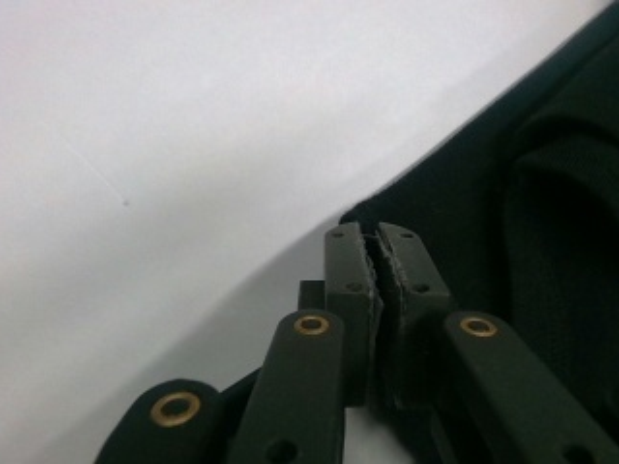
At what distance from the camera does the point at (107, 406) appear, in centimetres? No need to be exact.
about 10 centimetres

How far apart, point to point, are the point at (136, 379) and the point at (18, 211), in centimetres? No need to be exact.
about 6 centimetres

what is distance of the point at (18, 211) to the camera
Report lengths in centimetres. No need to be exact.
about 12 centimetres

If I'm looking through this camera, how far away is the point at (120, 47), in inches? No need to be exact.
about 6 inches

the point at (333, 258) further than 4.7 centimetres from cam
yes

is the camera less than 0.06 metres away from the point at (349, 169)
no

